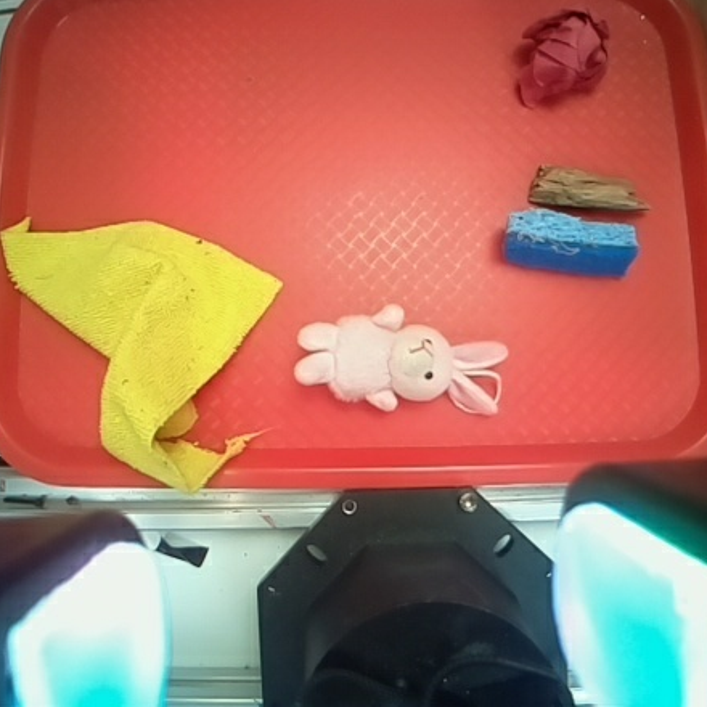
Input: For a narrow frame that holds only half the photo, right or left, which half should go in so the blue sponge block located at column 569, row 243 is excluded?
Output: Left
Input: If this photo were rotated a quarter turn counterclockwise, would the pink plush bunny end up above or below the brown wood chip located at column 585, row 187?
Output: Below
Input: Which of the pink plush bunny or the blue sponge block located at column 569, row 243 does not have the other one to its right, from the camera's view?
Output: The blue sponge block
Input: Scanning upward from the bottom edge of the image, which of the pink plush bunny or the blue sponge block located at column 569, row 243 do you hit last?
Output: The blue sponge block
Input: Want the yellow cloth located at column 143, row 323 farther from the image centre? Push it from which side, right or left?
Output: Right
